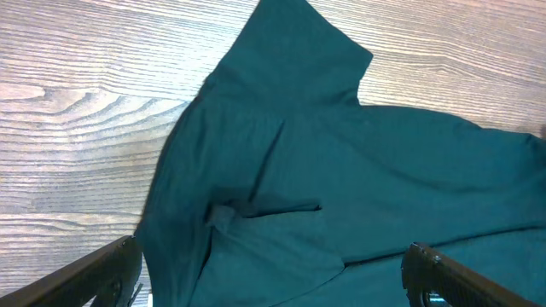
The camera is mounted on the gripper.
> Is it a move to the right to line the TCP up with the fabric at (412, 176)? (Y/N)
Y
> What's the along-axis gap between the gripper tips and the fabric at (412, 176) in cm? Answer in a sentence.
Looking down the gripper's axis, the fingertips are behind the fabric at (412, 176) by 26.3 centimetres.
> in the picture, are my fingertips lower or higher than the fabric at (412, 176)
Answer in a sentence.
The fingertips are lower in the picture.
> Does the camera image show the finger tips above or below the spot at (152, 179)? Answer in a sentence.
The finger tips appear below the spot at (152, 179) in the camera image.
